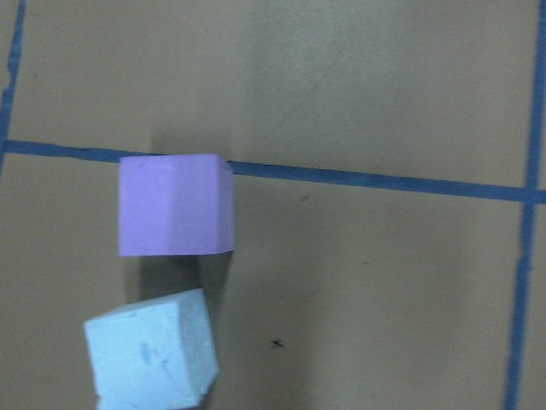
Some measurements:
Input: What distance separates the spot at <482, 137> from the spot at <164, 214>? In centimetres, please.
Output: Roughly 22.8 cm
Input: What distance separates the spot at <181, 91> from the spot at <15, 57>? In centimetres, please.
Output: Roughly 13.6 cm
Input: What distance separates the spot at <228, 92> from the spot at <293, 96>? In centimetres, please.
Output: Roughly 5.0 cm
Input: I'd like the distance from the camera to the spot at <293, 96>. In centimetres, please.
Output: Roughly 29.5 cm
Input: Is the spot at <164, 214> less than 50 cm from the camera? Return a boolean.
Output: True
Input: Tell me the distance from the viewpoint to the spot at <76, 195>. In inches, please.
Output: Roughly 11.7 in
